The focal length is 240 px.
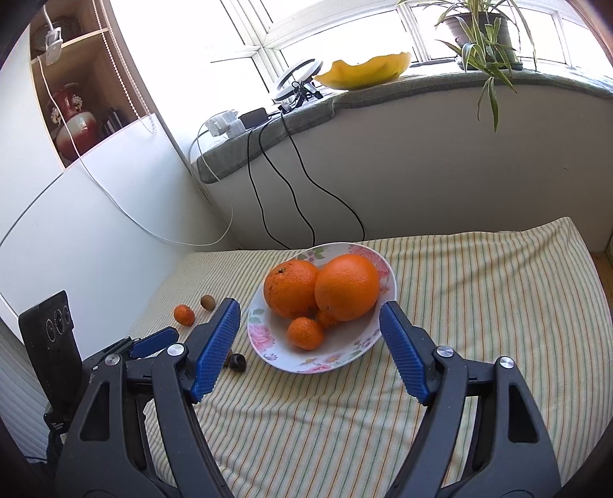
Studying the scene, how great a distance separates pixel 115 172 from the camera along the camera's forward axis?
0.41m

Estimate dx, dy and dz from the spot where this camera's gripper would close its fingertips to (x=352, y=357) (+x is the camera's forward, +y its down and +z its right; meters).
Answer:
(0.056, 0.064, 0.038)

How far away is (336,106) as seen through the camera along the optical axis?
1.168ft

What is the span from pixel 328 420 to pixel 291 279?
153mm

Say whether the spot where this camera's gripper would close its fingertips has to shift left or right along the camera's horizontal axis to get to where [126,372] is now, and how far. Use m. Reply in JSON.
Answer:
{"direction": "left", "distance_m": 0.069}

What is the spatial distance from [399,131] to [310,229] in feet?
1.01

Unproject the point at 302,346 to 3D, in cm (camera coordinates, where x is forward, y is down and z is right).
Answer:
(22.2, 10.6, -0.5)

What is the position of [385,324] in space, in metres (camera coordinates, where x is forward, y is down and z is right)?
(0.102, 0.038, 0.036)

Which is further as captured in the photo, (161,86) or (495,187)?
(161,86)

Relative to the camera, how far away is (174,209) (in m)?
0.57

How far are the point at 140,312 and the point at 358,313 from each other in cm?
53.4

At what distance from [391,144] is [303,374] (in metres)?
0.38

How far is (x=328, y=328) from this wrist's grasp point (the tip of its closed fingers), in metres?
0.13

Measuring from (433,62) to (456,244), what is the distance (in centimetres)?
97.1

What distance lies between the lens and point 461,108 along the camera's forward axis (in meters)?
0.28

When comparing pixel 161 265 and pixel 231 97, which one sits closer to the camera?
pixel 161 265

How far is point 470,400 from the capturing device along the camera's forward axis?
0.13 metres

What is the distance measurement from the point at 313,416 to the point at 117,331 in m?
0.51

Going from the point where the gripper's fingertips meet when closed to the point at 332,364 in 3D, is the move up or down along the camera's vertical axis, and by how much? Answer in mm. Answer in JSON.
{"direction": "down", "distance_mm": 72}

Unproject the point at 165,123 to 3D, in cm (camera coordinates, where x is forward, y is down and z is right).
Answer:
(51.7, -33.5, -40.2)

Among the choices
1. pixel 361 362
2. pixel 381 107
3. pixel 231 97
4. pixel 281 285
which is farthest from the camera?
pixel 231 97

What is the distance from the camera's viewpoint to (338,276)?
211mm

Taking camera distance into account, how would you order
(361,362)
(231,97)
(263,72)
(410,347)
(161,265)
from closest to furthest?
(410,347)
(361,362)
(161,265)
(231,97)
(263,72)

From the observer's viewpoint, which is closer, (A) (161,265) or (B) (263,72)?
(A) (161,265)

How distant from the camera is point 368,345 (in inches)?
7.39

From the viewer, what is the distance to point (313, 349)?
226 millimetres

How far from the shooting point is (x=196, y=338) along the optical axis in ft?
0.27
